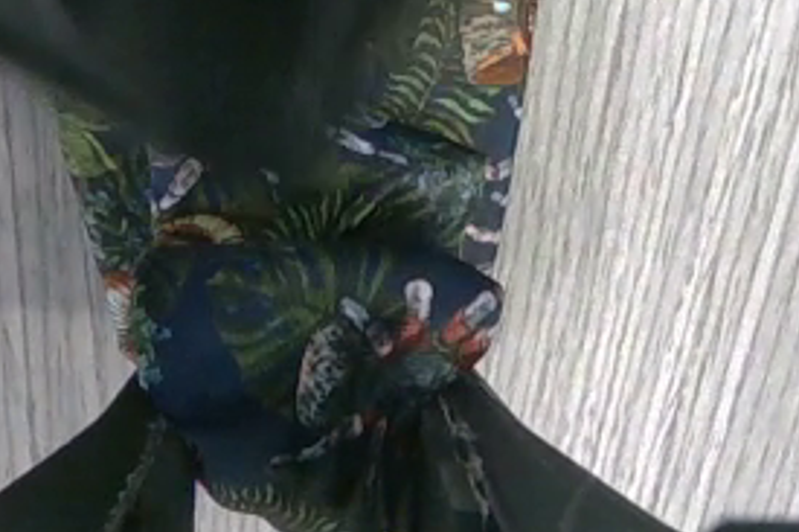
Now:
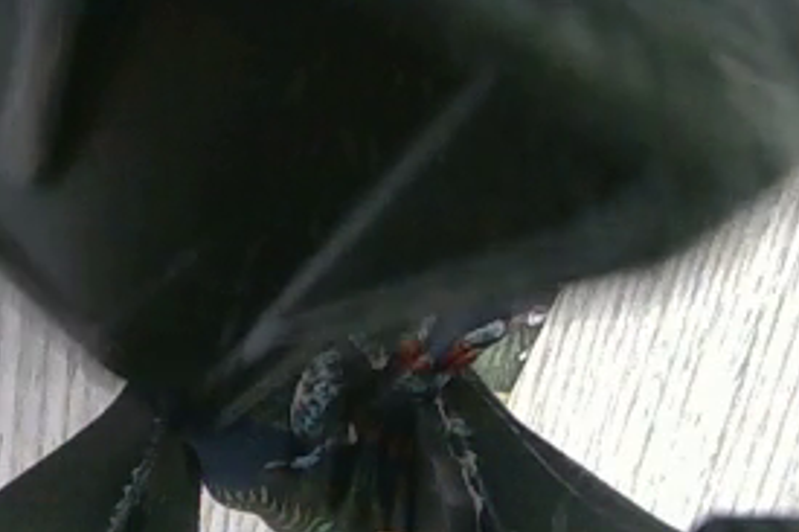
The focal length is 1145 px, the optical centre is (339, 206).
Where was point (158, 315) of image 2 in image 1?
moved
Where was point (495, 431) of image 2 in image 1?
on the gripper
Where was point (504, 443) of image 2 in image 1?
on the gripper
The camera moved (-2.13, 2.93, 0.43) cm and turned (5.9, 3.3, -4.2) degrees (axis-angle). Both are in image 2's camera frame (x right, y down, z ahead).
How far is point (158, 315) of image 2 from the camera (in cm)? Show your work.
Same point in image 1: it moved, so can't triangulate
Estimated depth ~ 9.1 cm
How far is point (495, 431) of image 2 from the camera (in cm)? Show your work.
Same point in image 1: it moves with the camera, so can't triangulate
Estimated depth ~ 10.6 cm
